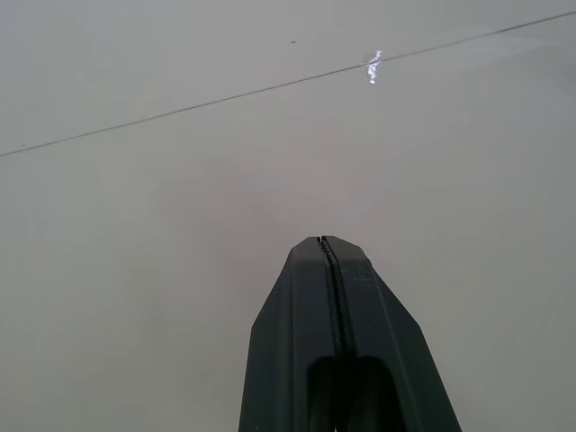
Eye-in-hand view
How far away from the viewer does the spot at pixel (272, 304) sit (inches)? The spot at pixel (272, 304) sits about 2.7 inches away.
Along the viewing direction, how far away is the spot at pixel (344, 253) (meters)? Close to 0.077 meters.
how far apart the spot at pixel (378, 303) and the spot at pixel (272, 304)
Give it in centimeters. Around 2.0 centimeters, point to point.
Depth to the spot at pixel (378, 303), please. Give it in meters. 0.065 meters.
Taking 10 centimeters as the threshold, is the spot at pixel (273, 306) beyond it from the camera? no
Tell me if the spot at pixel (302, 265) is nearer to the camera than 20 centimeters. yes
